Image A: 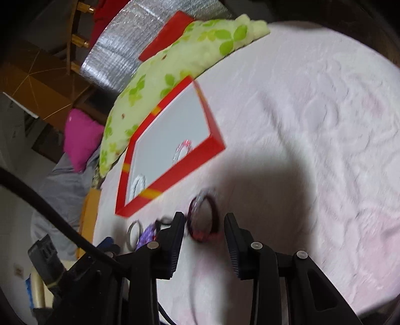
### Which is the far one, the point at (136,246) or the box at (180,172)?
the point at (136,246)

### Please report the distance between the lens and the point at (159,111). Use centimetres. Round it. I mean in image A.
39 centimetres

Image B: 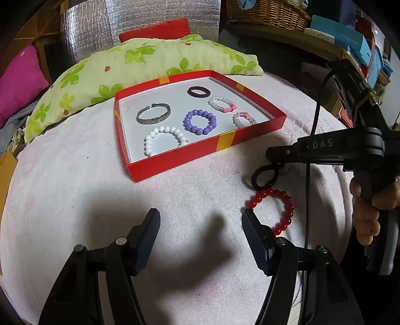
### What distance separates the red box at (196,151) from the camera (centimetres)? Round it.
18 centimetres

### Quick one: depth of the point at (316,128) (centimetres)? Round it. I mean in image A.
12 centimetres

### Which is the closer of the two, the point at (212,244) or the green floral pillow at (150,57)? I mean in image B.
the point at (212,244)

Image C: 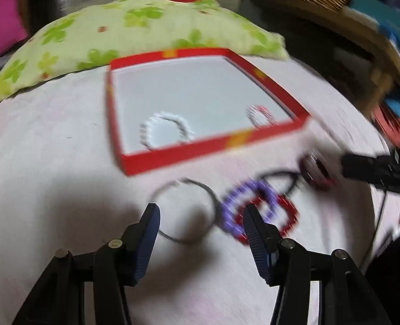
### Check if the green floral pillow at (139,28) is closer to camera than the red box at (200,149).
no

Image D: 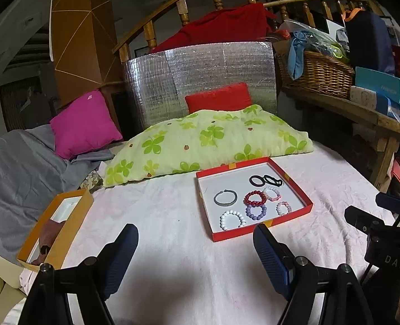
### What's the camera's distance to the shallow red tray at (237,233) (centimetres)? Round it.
34 centimetres

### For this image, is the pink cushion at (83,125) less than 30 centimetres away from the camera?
no

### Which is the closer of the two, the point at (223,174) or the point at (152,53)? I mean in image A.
the point at (223,174)

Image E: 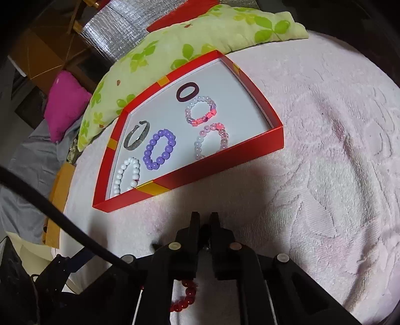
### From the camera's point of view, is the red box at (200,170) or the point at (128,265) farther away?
the red box at (200,170)

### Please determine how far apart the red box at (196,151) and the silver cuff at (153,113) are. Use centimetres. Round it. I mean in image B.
14 centimetres

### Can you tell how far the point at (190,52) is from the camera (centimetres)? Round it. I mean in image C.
36 centimetres

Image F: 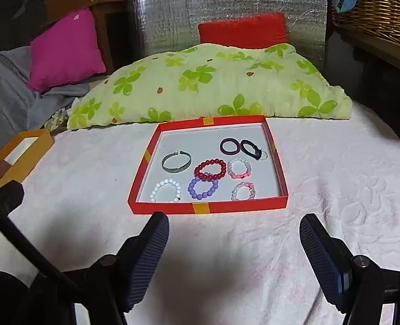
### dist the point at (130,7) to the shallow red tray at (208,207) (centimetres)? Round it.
117 centimetres

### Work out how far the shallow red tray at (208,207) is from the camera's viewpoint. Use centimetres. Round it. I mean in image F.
35 centimetres

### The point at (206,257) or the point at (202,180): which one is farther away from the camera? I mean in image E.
the point at (202,180)

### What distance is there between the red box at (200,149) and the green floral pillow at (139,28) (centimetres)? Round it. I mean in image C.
36 centimetres

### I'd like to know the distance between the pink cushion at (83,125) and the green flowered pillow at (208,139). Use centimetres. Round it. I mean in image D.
67 centimetres

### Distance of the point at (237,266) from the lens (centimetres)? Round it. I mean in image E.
7 centimetres

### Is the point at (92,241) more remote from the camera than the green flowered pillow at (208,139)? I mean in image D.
no

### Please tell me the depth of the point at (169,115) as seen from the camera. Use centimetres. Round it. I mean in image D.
116 centimetres

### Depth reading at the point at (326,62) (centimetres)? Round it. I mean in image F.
92 centimetres

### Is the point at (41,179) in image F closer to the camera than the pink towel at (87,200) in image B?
no

